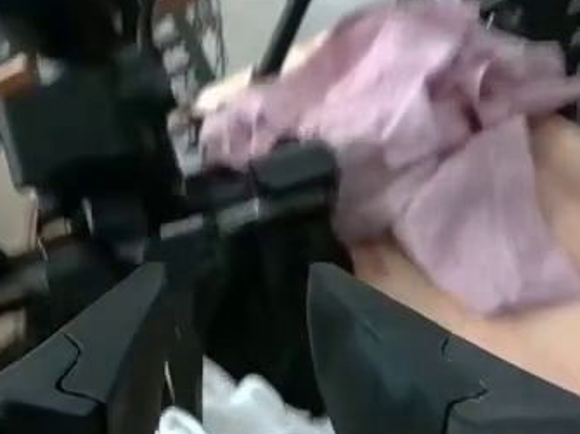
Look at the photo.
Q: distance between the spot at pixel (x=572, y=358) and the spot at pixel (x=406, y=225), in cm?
approx. 13 centimeters
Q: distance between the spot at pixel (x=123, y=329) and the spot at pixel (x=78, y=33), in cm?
approx. 18 centimeters
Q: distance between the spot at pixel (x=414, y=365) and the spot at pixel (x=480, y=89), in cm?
approx. 42 centimeters
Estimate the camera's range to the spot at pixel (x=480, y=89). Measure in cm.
approx. 45 centimeters
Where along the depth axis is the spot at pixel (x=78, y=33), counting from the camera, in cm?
approx. 21 centimeters
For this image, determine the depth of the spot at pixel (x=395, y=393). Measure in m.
approx. 0.07 meters
